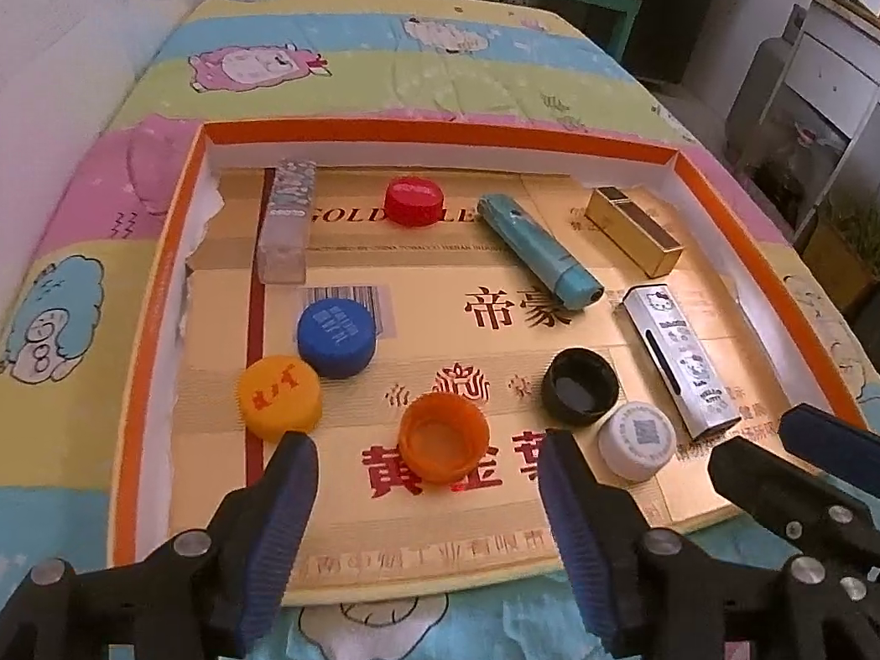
Shifting my gaze from the yellow cap at <276, 390> to the orange cap at <444, 428> in this shot, do my eyes move left or right? Answer in JSON.
Answer:
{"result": "right"}
Measured horizontally, which is nearer the left border of the photo: the orange cap at <444, 428> or the yellow cap at <276, 390>? Answer in JSON.
Answer:
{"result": "the yellow cap"}
